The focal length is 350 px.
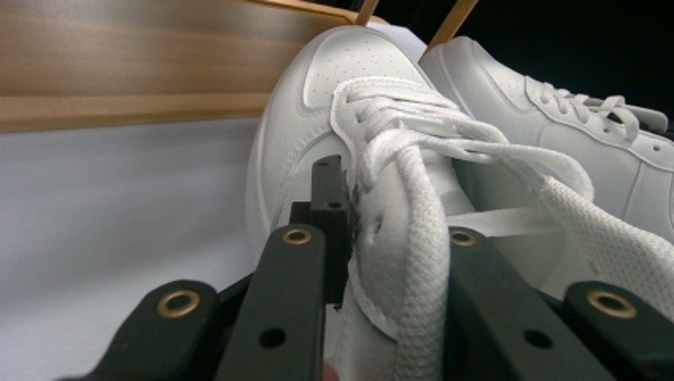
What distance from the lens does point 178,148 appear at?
0.774ft

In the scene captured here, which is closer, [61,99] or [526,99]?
[61,99]

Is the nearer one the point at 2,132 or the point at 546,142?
the point at 2,132

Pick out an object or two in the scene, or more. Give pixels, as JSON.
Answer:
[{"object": "laces", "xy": [412, 183]}]

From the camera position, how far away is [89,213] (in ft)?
0.599

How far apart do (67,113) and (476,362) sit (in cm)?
25.2

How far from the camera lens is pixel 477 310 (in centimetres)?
5.8

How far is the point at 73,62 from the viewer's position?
241 millimetres

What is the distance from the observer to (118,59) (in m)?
0.261

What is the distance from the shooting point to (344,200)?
0.089 metres

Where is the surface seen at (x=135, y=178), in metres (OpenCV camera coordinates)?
(-0.122, -0.007, 0.207)

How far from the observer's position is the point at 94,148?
0.684 ft

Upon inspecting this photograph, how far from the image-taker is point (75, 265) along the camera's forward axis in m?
0.164

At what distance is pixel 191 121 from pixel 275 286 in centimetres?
22.9

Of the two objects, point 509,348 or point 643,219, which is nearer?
point 509,348

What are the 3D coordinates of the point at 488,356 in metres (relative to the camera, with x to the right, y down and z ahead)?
(0.024, 0.026, 0.053)

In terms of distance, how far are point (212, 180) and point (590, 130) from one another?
0.296 meters

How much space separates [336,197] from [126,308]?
0.133 meters
